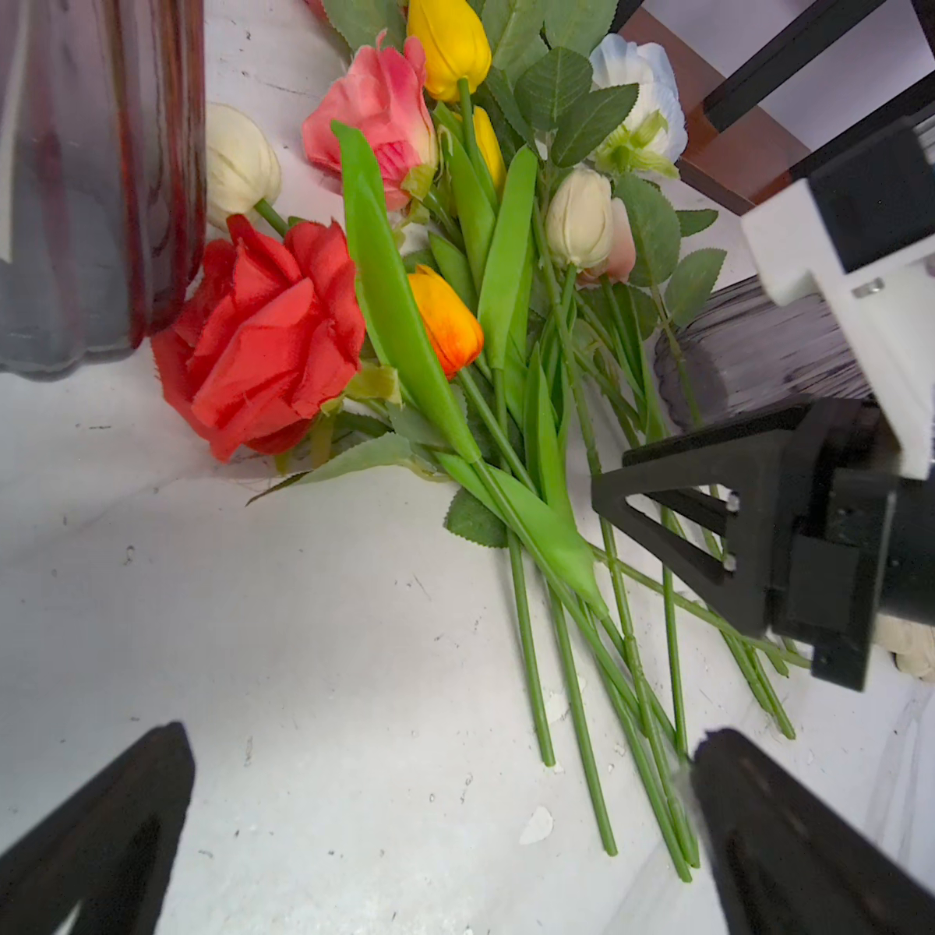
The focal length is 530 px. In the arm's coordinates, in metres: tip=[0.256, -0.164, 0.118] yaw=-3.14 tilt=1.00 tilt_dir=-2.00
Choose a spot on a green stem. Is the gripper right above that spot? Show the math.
Green stem: at (558, 612)
Where the gripper would land: (284, 732)
Error right in the picture ≈ 0.120 m
Error up in the picture ≈ 0.045 m
Picture right, in the arm's axes = (cos(yaw), sin(yaw)) = (cos(-3.14), sin(-3.14)) = (-1.000, -0.002)
Picture up, in the arm's axes = (-sin(yaw), cos(yaw)) = (0.002, -1.000)
Move = error right × picture right + error up × picture up = 0.120 × (-1.000, -0.002) + 0.045 × (0.002, -1.000) = (-0.120, -0.045) m
New position = tip + move = (0.256, -0.164) + (-0.120, -0.045) = (0.136, -0.209) m
Length of the move = √((-0.120)² + (-0.045)²) = 0.128 m
Lined up (within 0.02 m)? 0.128 ≥ 0.02, so no
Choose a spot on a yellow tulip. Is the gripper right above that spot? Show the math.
Yellow tulip: at (454, 47)
Where the gripper would land: (284, 732)
Error right in the picture ≈ 0.025 m
Error up in the picture ≈ 0.267 m
Picture right, in the arm's axes = (cos(yaw), sin(yaw)) = (cos(-3.14), sin(-3.14)) = (-1.000, -0.002)
Picture up, in the arm's axes = (-sin(yaw), cos(yaw)) = (0.002, -1.000)
Move = error right × picture right + error up × picture up = 0.025 × (-1.000, -0.002) + 0.267 × (0.002, -1.000) = (-0.024, -0.267) m
New position = tip + move = (0.256, -0.164) + (-0.024, -0.267) = (0.232, -0.431) m
Length of the move = √((-0.024)² + (-0.267)²) = 0.268 m
Lined up (within 0.02 m)? 0.268 ≥ 0.02, so no
